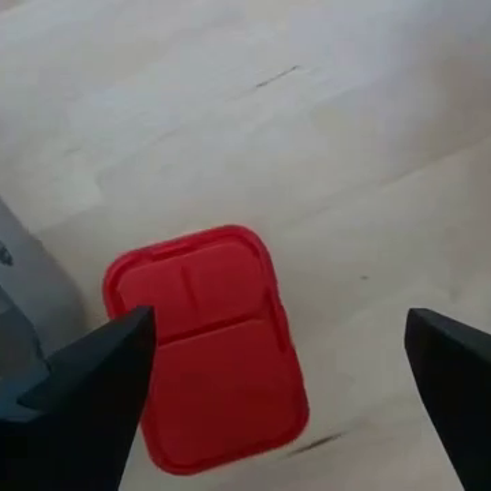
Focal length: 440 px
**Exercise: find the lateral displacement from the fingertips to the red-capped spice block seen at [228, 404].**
left by 1.0 cm

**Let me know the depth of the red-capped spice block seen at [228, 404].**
12.2 cm

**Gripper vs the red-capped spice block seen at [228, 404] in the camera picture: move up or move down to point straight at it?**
down

